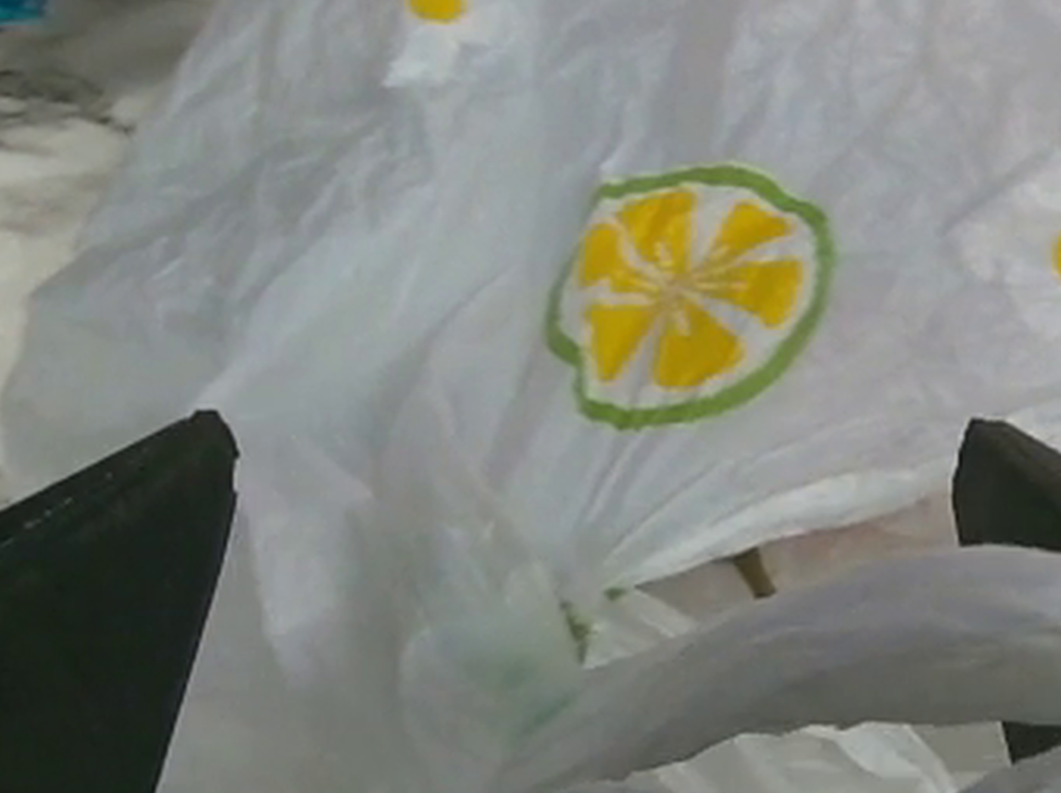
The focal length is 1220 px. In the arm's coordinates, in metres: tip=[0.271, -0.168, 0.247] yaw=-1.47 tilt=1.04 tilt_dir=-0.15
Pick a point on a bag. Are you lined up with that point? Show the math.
Bag: pixel (595, 222)
Spot straight below the gripper: (441, 449)
Error right in the image ≈ 0.031 m
Error up in the image ≈ 0.044 m
Image right, in the arm's axes = (cos(yaw), sin(yaw)) = (cos(-1.47), sin(-1.47)) = (0.101, -0.995)
Image up, in the arm's axes = (-sin(yaw), cos(yaw)) = (0.995, 0.101)
Move = error right × image right + error up × image up = 0.031 × (0.101, -0.995) + 0.044 × (0.995, 0.101) = (0.047, -0.026) m
New position = tip + move = (0.271, -0.168) + (0.047, -0.026) = (0.318, -0.194) m
Distance to move = √(0.047² + (-0.026)²) = 0.054 m
Lined up (within 0.02 m)? 0.054 ≥ 0.02, so no
